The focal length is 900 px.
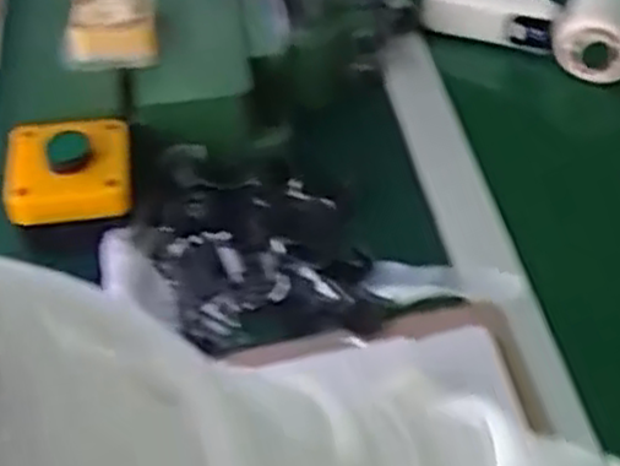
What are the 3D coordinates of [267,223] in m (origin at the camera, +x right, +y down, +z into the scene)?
(-0.027, -0.007, 0.592)

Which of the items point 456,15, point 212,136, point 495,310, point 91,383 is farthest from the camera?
point 456,15

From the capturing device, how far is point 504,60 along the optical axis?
71.2cm

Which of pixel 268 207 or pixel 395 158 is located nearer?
pixel 268 207

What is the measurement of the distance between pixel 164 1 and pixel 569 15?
30.7 centimetres

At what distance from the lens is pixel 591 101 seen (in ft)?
2.35

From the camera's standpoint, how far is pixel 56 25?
61.8 centimetres

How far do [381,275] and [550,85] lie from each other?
0.868 ft

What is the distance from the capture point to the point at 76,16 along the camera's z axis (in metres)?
0.61

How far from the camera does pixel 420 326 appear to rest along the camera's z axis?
1.776ft

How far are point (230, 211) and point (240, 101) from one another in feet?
0.24

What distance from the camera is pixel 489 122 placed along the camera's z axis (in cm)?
76.1

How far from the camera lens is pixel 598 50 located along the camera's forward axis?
65.4 cm

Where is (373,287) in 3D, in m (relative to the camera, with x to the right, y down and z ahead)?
(0.039, 0.032, 0.553)

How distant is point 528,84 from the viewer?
72.1cm

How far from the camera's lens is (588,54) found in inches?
25.91

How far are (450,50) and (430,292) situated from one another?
256mm

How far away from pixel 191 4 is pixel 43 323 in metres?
0.49

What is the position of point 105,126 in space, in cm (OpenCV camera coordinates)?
(-13.1, -6.9, 58.2)

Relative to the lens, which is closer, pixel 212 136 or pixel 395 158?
pixel 212 136

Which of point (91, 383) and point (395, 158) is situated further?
point (395, 158)

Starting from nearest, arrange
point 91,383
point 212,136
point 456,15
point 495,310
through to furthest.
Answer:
1. point 91,383
2. point 495,310
3. point 212,136
4. point 456,15

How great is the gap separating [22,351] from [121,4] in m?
0.45
